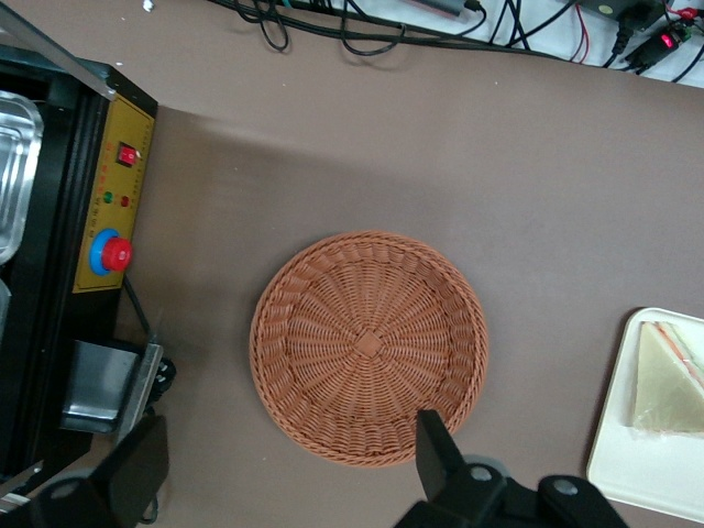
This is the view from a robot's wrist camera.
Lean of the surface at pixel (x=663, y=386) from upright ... 88°
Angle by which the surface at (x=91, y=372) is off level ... 12°
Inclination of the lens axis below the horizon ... 89°
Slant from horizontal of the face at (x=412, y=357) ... 2°
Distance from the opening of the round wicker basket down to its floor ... 5 cm
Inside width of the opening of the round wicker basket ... 27 cm
